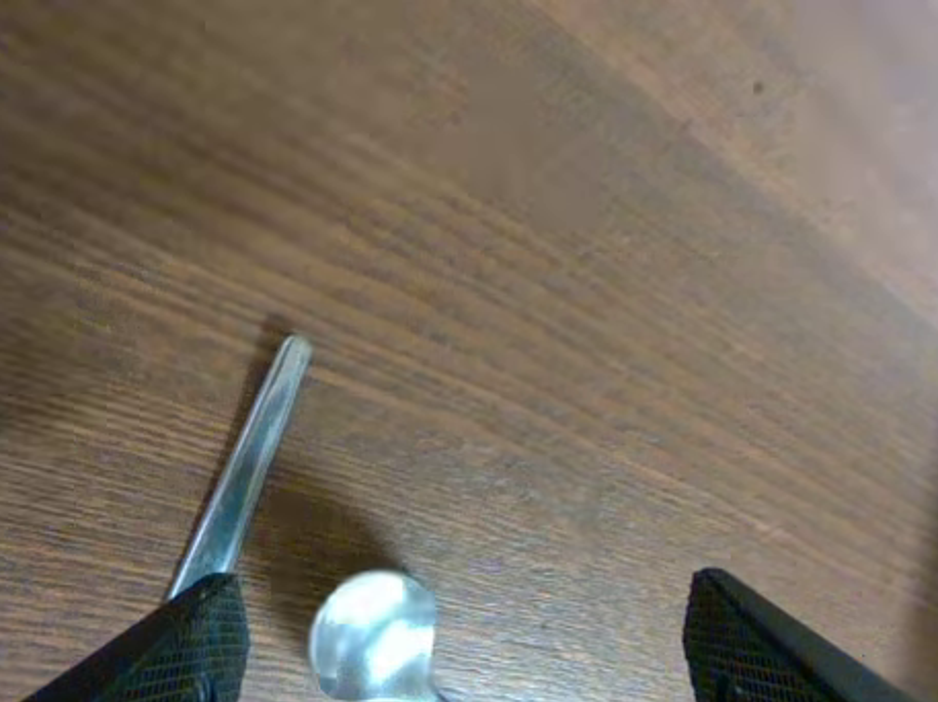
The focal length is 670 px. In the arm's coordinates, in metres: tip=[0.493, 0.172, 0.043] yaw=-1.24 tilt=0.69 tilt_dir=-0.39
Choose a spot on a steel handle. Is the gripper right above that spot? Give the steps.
Steel handle: at (249, 471)
Where the gripper would land: (347, 538)
Error right in the image ≈ -0.021 m
Error up in the image ≈ 0.016 m
Image right, in the arm's axes = (cos(yaw), sin(yaw)) = (cos(-1.24), sin(-1.24)) = (0.325, -0.946)
Image up, in the arm's axes = (-sin(yaw), cos(yaw)) = (0.946, 0.325)
Move = error right * image right + error up * image up = -0.021 * (0.325, -0.946) + 0.016 * (0.946, 0.325) = (0.008, 0.025) m
Target = tip + move = (0.493, 0.172) + (0.008, 0.025) = (0.501, 0.197) m
Length of the move = sqrt(0.008^2 + 0.025^2) = 0.026 m
Lined up (within 0.02 m)? 0.026 >= 0.02, so no
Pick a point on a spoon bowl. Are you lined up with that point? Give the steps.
Spoon bowl: at (376, 637)
Where the gripper would land: (347, 538)
Error right in the image ≈ 0.005 m
Error up in the image ≈ -0.020 m
Image right, in the arm's axes = (cos(yaw), sin(yaw)) = (cos(-1.24), sin(-1.24)) = (0.325, -0.946)
Image up, in the arm's axes = (-sin(yaw), cos(yaw)) = (0.946, 0.325)
Move = error right * image right + error up * image up = 0.005 * (0.325, -0.946) + (-0.020) * (0.946, 0.325) = (-0.017, -0.011) m
Target = tip + move = (0.493, 0.172) + (-0.017, -0.011) = (0.476, 0.161) m
Length of the move = sqrt((-0.017)^2 + (-0.011)^2) = 0.02025 m
Lined up (within 0.02 m)? 0.02025 >= 0.02, so no
